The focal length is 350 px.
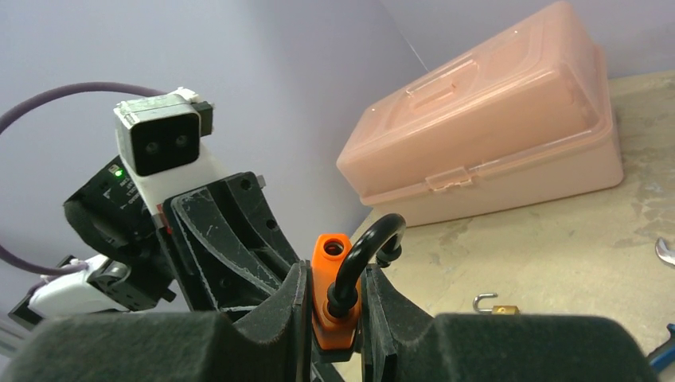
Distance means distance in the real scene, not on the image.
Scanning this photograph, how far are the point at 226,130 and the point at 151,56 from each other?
194mm

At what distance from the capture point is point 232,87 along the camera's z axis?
2.403ft

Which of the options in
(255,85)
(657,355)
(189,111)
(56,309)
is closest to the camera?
(189,111)

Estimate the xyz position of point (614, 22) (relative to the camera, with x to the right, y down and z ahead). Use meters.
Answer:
(0.435, -0.279, 0.550)

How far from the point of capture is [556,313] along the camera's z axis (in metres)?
0.411

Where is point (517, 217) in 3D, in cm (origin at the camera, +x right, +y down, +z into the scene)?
(28.0, 3.5, 55.3)

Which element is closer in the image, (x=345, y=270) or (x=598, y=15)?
(x=345, y=270)

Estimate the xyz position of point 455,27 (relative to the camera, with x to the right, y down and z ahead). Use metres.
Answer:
(0.253, -0.381, 0.776)

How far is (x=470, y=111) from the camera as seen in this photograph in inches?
18.18

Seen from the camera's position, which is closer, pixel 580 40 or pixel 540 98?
pixel 540 98

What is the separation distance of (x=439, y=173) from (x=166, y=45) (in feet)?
1.886

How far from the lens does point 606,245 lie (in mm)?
430

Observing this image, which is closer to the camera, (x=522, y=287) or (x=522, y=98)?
(x=522, y=98)

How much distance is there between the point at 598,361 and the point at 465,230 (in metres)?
0.617

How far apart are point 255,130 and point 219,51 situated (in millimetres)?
177

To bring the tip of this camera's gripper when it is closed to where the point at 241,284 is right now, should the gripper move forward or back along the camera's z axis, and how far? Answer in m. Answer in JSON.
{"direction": "forward", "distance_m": 0.070}

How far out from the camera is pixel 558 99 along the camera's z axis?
0.404 meters

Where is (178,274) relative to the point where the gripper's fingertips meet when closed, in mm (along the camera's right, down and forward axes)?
(-102, 24, 69)

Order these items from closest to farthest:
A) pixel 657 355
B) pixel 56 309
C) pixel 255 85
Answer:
pixel 657 355 < pixel 56 309 < pixel 255 85

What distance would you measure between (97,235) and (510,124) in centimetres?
46.3

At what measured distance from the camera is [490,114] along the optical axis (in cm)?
45.1

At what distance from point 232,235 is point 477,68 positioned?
17.81 inches

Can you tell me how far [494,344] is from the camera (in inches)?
1.27

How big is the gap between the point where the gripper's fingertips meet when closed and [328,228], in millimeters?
728

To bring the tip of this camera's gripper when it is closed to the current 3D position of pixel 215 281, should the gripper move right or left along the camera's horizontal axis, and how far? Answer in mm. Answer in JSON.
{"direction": "left", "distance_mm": 78}

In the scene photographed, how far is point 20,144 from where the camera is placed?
0.589 metres

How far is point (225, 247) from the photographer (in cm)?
20.2
